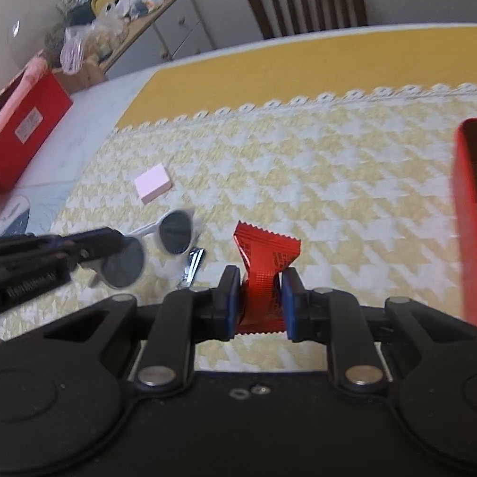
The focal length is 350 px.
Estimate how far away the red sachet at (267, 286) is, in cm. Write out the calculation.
Real size: about 4.0 cm
Edges: (267, 230), (267, 332)
Apparent size = 332 - 230 = 102 px
Distance from the camera = focal length * real size / apparent size = 350 * 4.0 / 102 = 13.7 cm
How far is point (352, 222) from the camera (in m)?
0.291
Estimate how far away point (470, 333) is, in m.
0.067
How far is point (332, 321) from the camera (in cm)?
8.0
